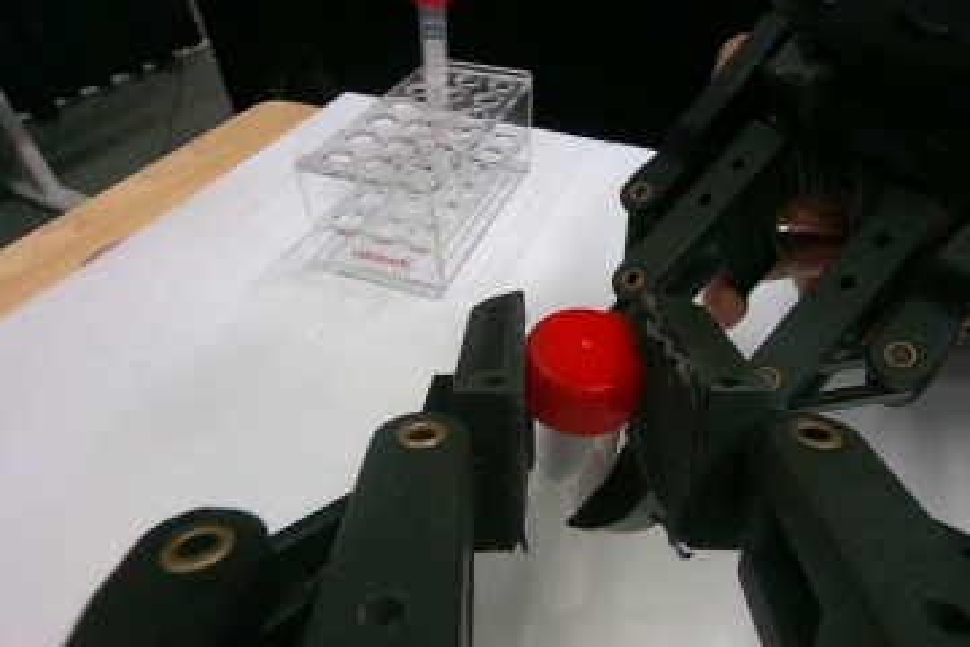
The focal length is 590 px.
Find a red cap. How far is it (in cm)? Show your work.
Location: (580, 359)
Endpoints: (583, 311), (583, 435)
Span in the image = 435 - 311 = 124 px
Physical span: about 1.8 cm
Distance from the camera = focal length * physical span / span in the image = 590 * 1.8 / 124 = 8.6 cm
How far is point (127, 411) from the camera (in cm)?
27.8
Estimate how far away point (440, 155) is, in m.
0.323
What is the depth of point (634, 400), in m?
0.086
